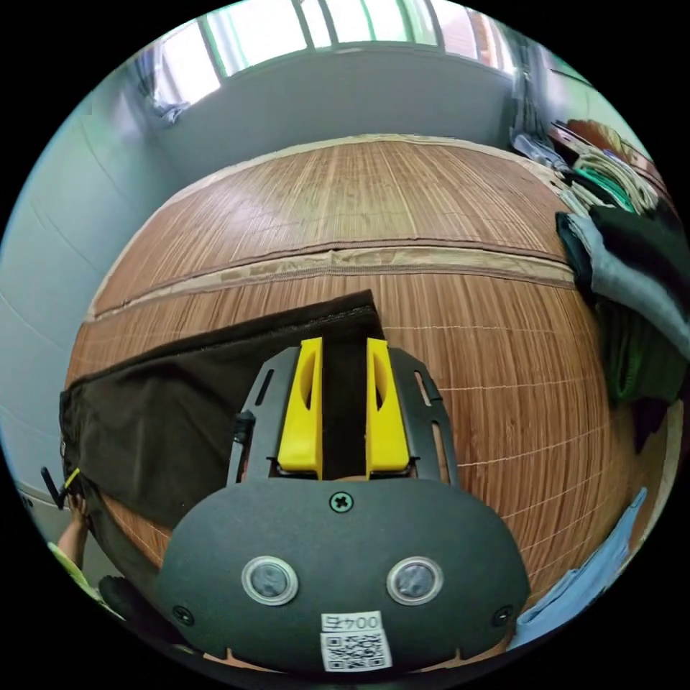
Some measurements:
Q: Of point (362, 189) and point (283, 331), which sits deeper in the scene? Return JSON.
A: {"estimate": "point (362, 189)"}
Q: Find out if point (491, 274) is farther than 40 centimeters from the camera
Return JSON.
A: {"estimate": false}
Q: Could you work out the distance between point (308, 169) and point (293, 238)? (Unit: cm) Return JSON.
A: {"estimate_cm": 34.8}
Q: Which sits in front relative to the camera, point (308, 169) or point (282, 270)? Return JSON.
A: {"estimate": "point (282, 270)"}
Q: Point (194, 460) — depth? (Unit: cm) Return JSON.
A: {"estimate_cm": 16.2}
Q: Range to point (293, 238)? (Unit: cm) Return JSON.
A: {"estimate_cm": 27.8}
